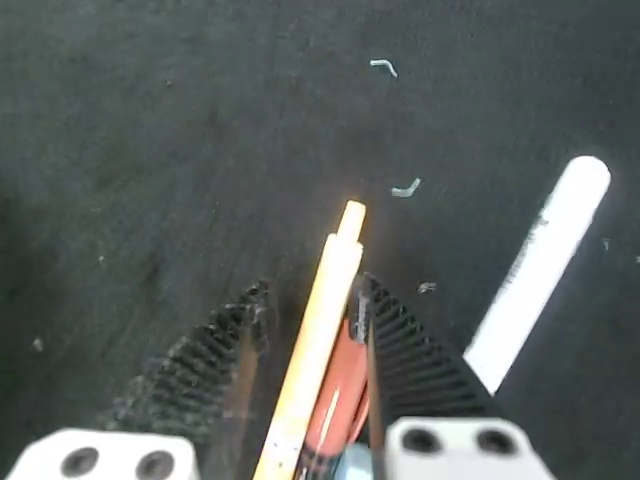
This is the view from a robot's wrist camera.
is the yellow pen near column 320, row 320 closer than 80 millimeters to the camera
No
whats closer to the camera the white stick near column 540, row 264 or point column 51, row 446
point column 51, row 446
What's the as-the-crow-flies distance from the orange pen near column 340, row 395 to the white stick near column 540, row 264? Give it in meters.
0.069
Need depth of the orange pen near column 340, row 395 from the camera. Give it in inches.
5.0
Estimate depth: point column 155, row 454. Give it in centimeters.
7.1
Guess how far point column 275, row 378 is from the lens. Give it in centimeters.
14.0
